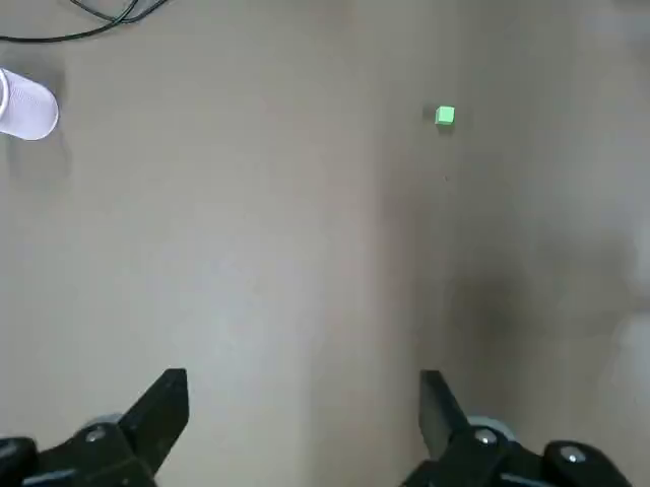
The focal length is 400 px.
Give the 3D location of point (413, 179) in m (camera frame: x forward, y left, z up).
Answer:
(0.576, -0.127, 0.103)

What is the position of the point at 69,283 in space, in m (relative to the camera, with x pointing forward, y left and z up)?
(0.595, 0.392, -0.053)

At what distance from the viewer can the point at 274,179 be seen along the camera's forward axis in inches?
22.77

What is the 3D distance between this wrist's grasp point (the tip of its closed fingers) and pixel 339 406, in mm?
492

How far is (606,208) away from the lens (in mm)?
576

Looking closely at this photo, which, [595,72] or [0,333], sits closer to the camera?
[595,72]

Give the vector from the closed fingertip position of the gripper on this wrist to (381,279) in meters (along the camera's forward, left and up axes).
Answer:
(0.434, -0.090, 0.005)

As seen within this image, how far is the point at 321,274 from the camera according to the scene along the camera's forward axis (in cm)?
59.0

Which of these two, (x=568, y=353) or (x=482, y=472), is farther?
(x=568, y=353)

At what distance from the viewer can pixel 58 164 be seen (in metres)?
0.58

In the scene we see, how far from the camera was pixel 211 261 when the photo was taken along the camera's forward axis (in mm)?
590

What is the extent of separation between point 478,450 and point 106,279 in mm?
625

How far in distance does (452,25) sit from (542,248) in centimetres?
34.9

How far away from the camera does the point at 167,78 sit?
570 millimetres

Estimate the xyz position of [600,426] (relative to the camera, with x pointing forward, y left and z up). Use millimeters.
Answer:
(605, -424, -275)

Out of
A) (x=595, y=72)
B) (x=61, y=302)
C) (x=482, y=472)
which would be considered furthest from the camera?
(x=61, y=302)

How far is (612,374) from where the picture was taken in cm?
59.9

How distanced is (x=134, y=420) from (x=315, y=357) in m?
0.51

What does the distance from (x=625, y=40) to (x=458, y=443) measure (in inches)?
27.31

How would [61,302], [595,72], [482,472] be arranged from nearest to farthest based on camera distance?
[482,472] → [595,72] → [61,302]

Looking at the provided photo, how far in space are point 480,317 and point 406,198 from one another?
212 millimetres

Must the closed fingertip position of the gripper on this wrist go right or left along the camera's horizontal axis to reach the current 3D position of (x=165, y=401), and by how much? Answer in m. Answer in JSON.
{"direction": "left", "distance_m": 0.042}

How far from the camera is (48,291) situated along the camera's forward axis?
59.7 cm

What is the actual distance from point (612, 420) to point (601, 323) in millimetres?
155

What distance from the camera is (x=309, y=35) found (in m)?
0.56

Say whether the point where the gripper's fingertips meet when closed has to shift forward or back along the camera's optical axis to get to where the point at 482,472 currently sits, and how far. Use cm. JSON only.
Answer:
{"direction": "back", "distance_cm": 7.4}

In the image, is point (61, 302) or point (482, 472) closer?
point (482, 472)
